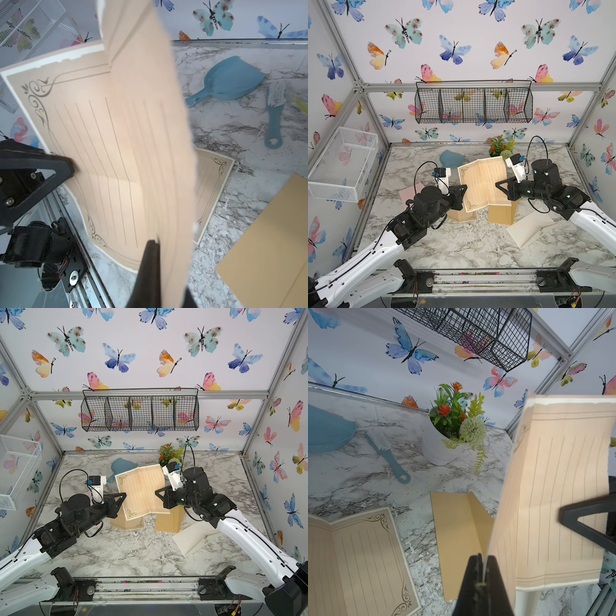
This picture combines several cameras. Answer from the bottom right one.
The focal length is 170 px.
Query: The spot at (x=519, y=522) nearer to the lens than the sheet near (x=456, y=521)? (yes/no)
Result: yes
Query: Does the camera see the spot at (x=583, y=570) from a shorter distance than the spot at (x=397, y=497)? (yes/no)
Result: yes
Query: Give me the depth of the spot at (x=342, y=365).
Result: Looks like 48.2 centimetres.
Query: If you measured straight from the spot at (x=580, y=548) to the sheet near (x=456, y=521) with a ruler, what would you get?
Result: Around 31.5 centimetres, point to point.
